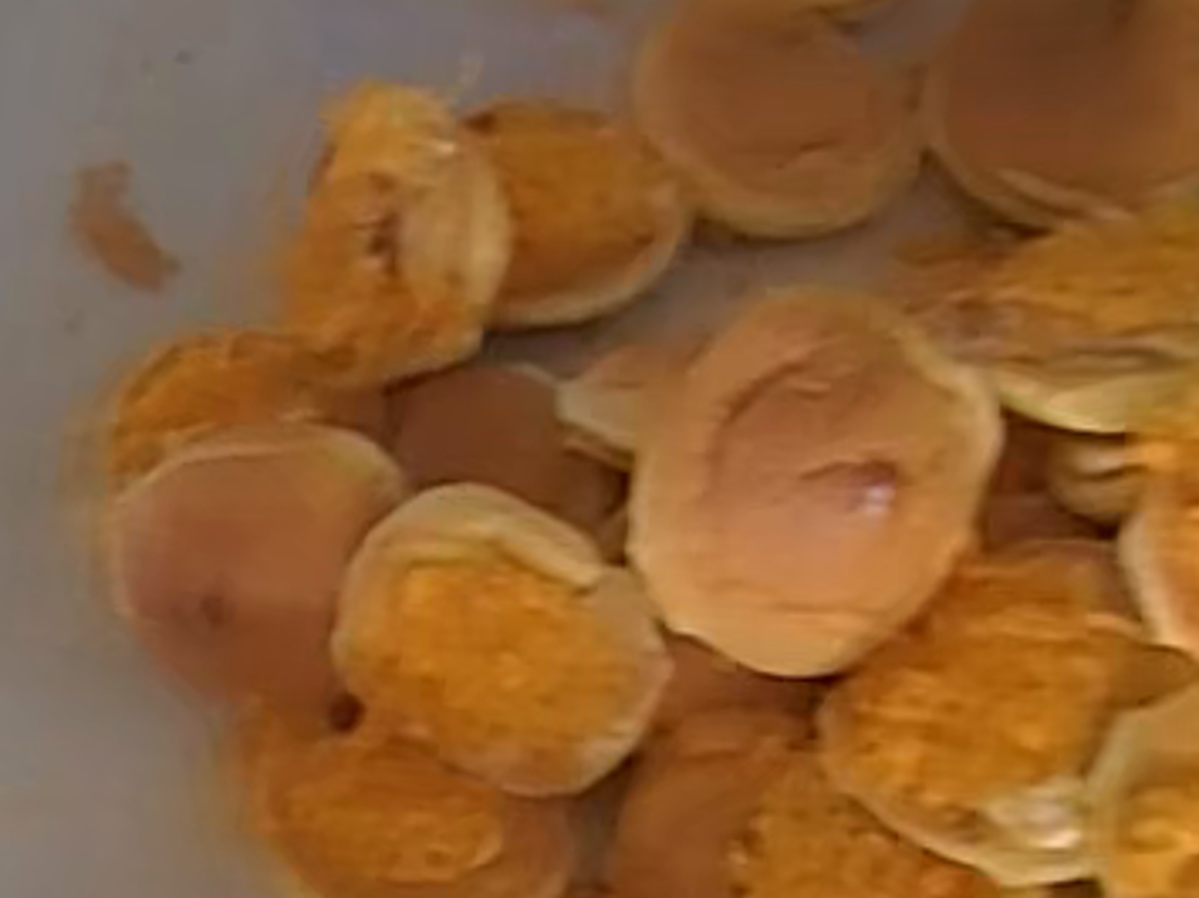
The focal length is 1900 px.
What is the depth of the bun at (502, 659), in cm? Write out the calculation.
Opposite edges: (350, 562), (653, 718)
Real size ≈ 8.2 cm
Size in pixels = √((653 − 350)² + (718 − 562)²) = 341 px
Depth = focal length × real size / size in pixels = 1900 × 8.2 / 341 = 45.7 cm
